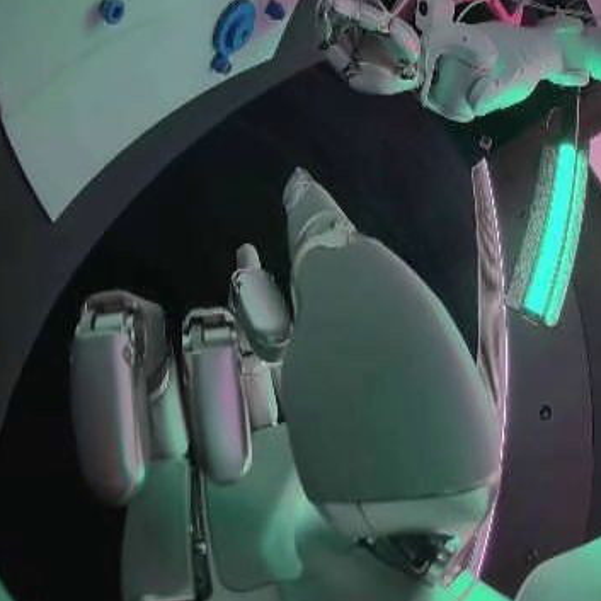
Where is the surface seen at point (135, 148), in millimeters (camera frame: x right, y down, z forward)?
(-202, -142, 213)

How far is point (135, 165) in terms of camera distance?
0.761 feet

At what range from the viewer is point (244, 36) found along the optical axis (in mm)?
199

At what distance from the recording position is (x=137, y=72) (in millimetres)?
134

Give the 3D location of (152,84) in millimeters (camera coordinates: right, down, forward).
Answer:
(-150, -167, 160)

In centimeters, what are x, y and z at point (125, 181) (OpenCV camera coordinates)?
(-22.6, -11.7, 22.9)

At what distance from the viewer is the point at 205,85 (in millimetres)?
239

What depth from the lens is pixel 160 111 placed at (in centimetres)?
20.1

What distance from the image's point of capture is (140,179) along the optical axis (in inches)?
10.21

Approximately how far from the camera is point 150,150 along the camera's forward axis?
244mm

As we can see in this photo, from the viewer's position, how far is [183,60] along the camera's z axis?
6.78 inches

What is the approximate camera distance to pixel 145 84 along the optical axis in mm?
152

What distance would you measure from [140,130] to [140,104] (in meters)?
0.030
